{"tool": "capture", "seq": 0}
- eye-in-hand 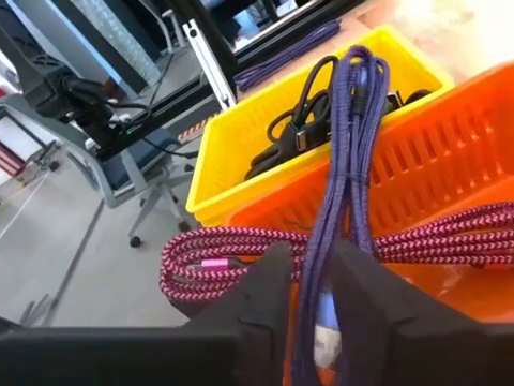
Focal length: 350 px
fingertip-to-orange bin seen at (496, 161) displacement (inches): right by 3.8, up by 0.5, forward by 2.8
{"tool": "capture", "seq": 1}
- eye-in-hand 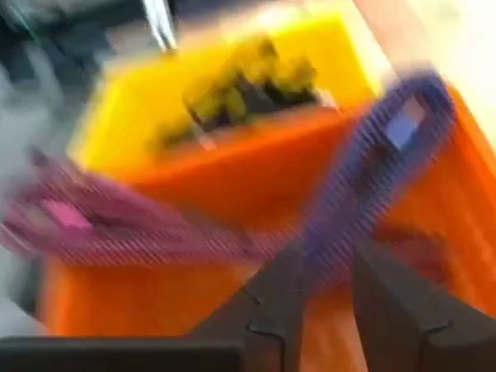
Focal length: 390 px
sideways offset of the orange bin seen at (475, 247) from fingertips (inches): right by 2.2
